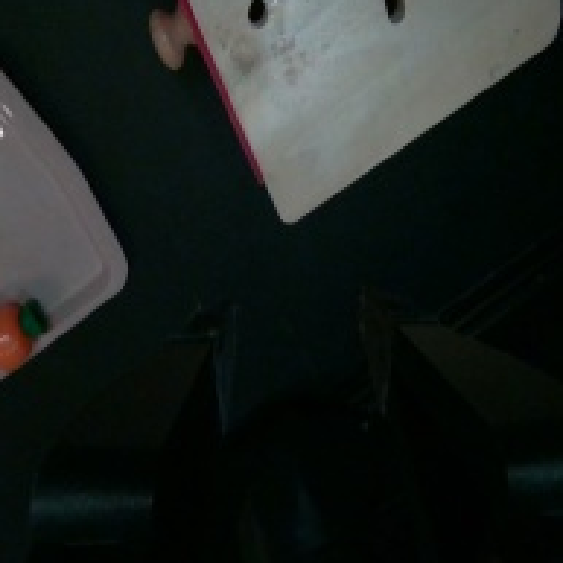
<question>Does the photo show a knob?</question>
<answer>yep</answer>
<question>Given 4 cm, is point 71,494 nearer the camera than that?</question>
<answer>nope</answer>
